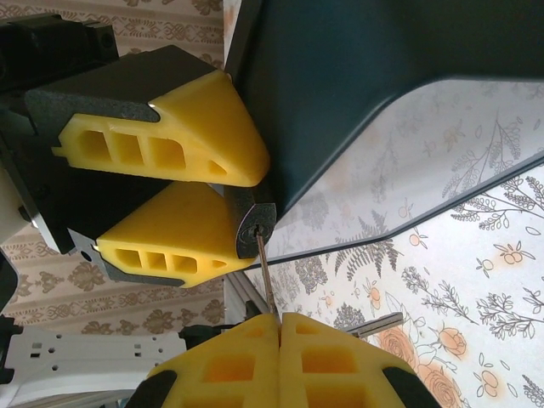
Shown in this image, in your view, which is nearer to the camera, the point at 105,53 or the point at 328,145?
the point at 328,145

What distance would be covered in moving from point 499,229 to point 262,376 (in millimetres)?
161

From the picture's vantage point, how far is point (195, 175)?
104 millimetres

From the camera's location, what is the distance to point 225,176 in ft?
0.340

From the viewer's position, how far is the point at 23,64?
0.370ft

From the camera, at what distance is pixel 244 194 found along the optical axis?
0.112 m

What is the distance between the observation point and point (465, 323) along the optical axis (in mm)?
193

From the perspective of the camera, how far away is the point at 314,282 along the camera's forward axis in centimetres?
36.6

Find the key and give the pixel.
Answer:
[267, 280]

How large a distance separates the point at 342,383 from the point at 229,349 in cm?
2.6

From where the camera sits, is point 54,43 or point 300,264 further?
point 300,264

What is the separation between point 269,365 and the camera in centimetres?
6.5

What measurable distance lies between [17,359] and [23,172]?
0.316 m

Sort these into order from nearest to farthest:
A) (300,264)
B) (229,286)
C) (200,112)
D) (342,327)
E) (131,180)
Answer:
(200,112), (131,180), (342,327), (300,264), (229,286)

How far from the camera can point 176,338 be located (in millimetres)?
446

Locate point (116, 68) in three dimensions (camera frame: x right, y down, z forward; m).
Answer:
(-0.051, -0.044, 0.106)

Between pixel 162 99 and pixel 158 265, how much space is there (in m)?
0.073

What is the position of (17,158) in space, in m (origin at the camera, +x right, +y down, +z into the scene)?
(-0.088, -0.015, 0.112)
